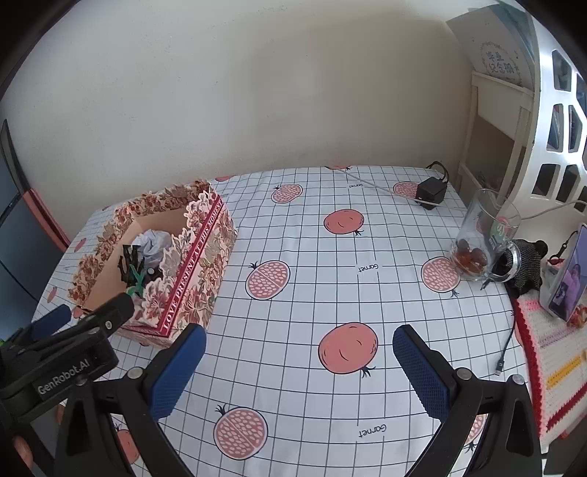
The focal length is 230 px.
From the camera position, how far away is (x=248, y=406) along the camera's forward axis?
0.697 ft

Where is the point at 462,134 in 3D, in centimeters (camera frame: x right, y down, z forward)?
(43.8, -33.0, 41.0)

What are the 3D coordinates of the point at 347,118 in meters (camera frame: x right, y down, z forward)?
(0.120, -0.338, 0.461)

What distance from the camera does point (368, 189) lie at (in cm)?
43.2

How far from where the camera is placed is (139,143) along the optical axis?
526 millimetres

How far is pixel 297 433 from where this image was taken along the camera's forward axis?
187mm

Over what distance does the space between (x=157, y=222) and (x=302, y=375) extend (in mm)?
379

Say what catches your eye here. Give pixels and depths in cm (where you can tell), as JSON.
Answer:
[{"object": "glass mug", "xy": [484, 235]}, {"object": "phone", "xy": [568, 275]}, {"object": "black charger", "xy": [431, 190], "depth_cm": 34.9}, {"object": "crocheted mat", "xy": [550, 352]}, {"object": "black speaker", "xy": [528, 264]}]

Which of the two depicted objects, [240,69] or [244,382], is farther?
[240,69]

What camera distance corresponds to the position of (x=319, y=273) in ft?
1.04

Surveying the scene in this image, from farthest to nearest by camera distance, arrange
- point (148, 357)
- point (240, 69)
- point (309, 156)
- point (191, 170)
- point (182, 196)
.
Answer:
1. point (191, 170)
2. point (309, 156)
3. point (240, 69)
4. point (182, 196)
5. point (148, 357)

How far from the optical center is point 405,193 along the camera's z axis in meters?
0.41

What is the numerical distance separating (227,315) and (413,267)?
10.76 inches

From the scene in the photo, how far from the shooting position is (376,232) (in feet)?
1.16

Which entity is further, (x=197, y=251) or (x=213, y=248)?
(x=213, y=248)

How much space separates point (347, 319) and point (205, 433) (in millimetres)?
228

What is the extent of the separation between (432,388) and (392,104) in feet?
1.86

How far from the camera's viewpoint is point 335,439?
0.18 m
